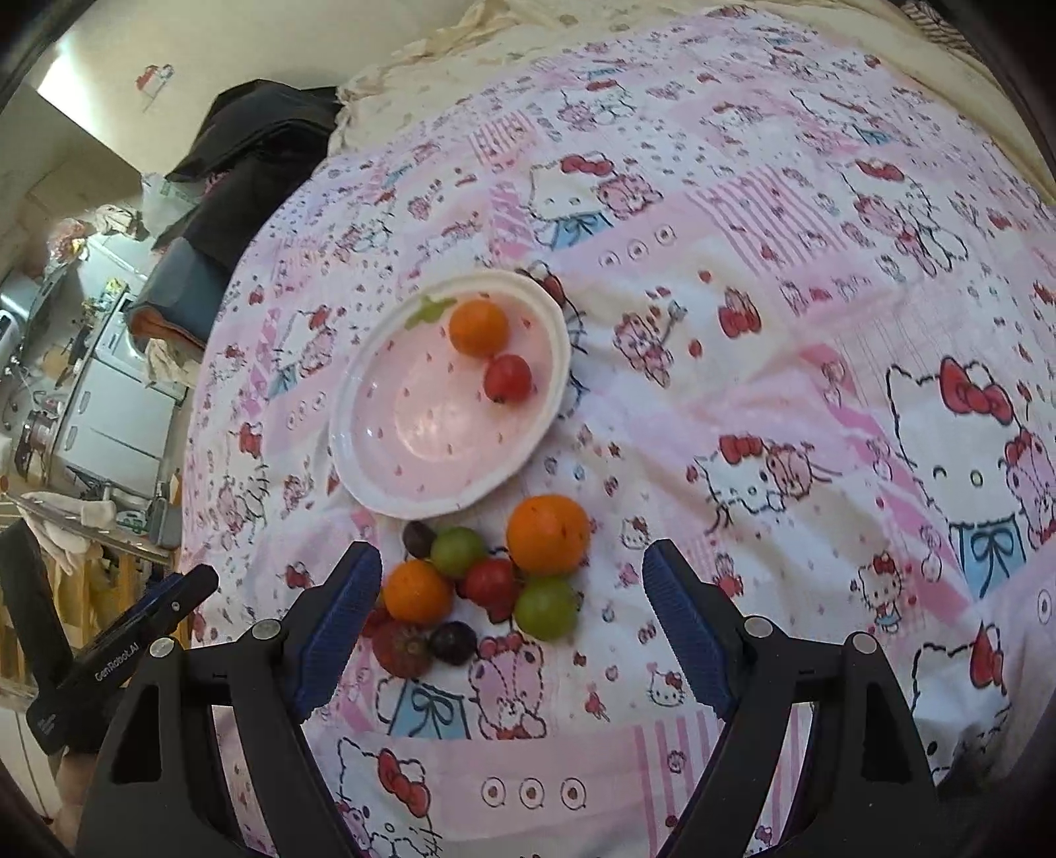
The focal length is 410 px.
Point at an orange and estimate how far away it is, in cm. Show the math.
Location: (548, 531)
Opposite edges: (506, 535), (590, 535)
Apparent size = 590 - 506 = 84 px
Physical size ~ 4.2 cm
Distance from the camera = focal length * physical size / apparent size = 410 * 4.2 / 84 = 20.5 cm
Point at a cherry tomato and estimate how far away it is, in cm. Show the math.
Location: (507, 379)
Opposite edges: (508, 354), (508, 402)
Apparent size = 402 - 354 = 48 px
Physical size ~ 3.2 cm
Distance from the camera = focal length * physical size / apparent size = 410 * 3.2 / 48 = 27.3 cm
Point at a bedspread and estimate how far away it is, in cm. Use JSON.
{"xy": [800, 272], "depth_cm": 18.4}
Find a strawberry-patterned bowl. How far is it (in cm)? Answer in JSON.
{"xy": [420, 442], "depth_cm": 29.8}
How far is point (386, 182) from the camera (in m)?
0.495
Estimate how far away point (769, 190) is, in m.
0.211
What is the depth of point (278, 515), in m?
0.327
